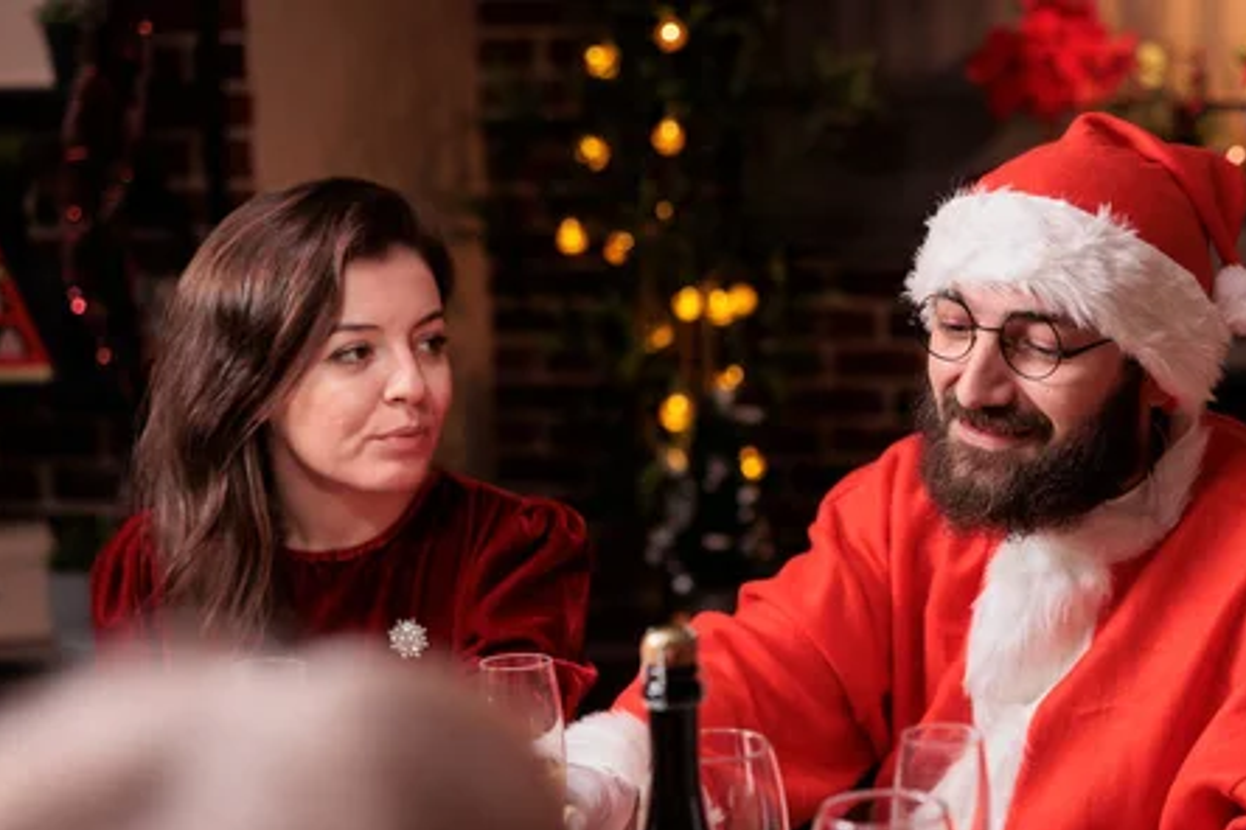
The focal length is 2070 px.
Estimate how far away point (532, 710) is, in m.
1.537
